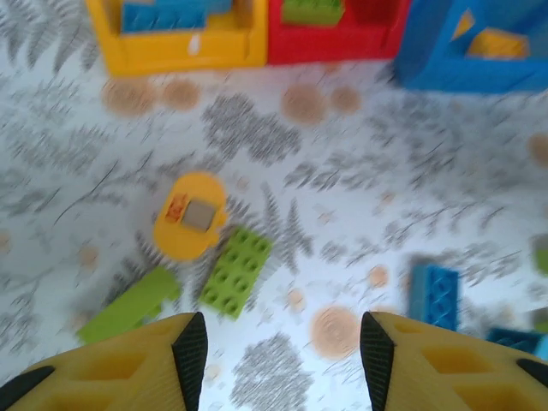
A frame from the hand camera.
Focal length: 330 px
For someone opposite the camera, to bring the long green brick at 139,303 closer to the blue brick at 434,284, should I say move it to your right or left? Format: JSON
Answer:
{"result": "left"}
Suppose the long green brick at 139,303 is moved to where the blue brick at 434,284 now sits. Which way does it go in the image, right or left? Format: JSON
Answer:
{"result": "right"}
